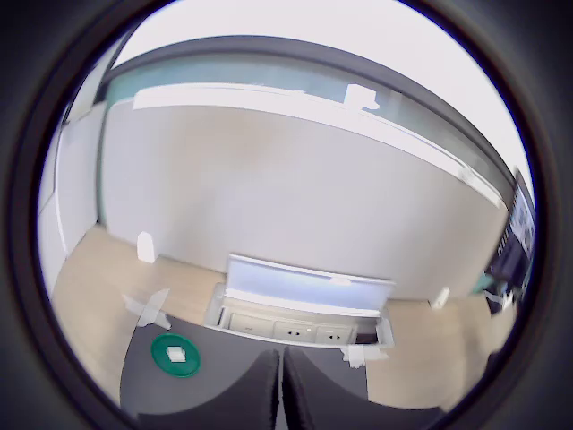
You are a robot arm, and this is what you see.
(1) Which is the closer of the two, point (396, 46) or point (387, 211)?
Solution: point (396, 46)
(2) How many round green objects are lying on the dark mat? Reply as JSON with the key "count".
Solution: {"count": 1}
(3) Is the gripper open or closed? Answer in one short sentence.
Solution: The gripper is closed.
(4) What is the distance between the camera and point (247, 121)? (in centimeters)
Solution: 31.1 cm
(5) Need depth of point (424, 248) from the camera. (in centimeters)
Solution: 40.2 cm
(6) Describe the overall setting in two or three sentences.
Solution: This is a fisheye view of a light wood desk with a dark mat taped onto it. Behind the mat is a built-in socket box with its flap raised, in front of a pale partition. Part of a screen can be seen at the right edge.
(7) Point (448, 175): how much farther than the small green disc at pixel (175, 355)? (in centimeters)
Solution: 5.0 cm
